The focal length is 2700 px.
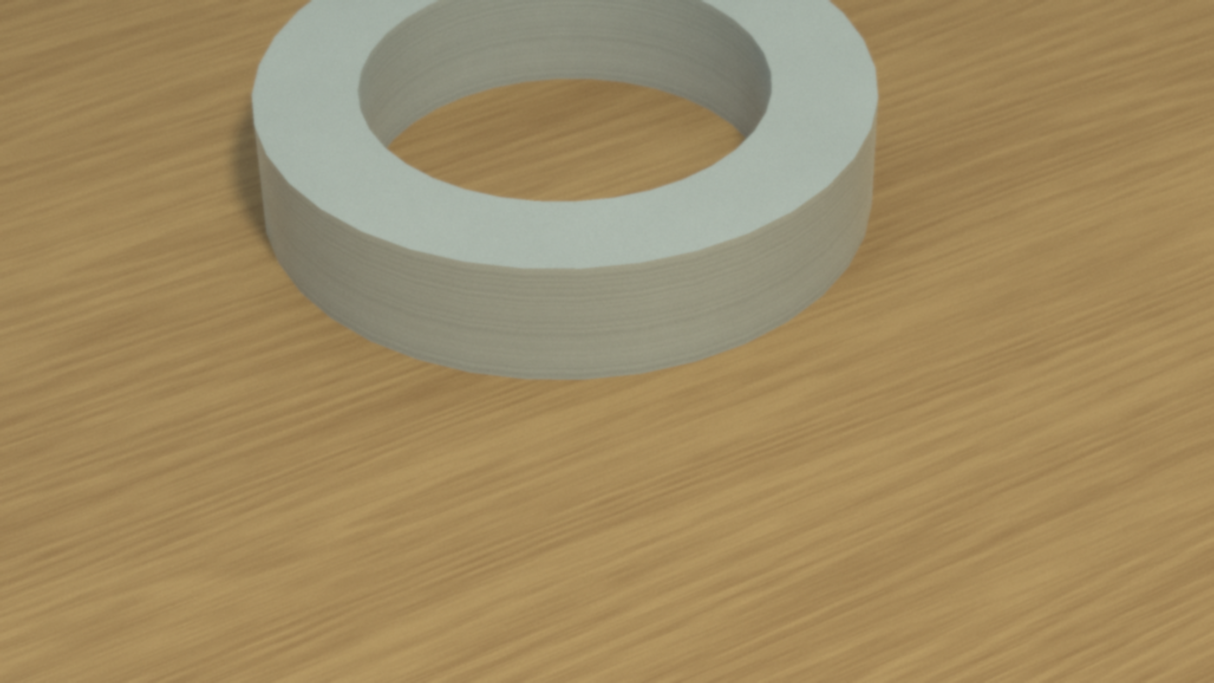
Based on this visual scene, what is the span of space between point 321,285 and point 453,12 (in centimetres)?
7.3

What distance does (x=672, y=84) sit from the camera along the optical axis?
20.98 inches

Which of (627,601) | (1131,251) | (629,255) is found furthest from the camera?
(1131,251)

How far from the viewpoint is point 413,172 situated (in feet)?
1.550

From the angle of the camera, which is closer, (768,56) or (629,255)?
(629,255)

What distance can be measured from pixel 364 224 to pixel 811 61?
0.094 meters

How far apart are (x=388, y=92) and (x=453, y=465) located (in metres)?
0.098

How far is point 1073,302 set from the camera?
1.576 feet

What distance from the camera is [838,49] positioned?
50.2 centimetres

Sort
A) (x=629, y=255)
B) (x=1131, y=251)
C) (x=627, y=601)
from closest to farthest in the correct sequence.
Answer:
(x=627, y=601) → (x=629, y=255) → (x=1131, y=251)

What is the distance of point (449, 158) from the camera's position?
0.518 meters

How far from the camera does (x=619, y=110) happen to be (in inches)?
20.87

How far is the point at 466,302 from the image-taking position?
45.7cm

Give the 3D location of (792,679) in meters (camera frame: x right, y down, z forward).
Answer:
(0.028, 0.051, 0.408)

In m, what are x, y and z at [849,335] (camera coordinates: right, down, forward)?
(0.043, -0.001, 0.474)

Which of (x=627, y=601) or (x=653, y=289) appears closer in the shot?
(x=627, y=601)

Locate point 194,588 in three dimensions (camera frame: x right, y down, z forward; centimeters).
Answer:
(-6.5, 3.9, 42.5)

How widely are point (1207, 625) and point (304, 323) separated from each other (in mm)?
166

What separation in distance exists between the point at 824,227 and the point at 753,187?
0.050 ft

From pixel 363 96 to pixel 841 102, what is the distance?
3.50 inches

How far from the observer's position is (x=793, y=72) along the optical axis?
0.496 metres

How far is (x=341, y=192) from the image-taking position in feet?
1.535
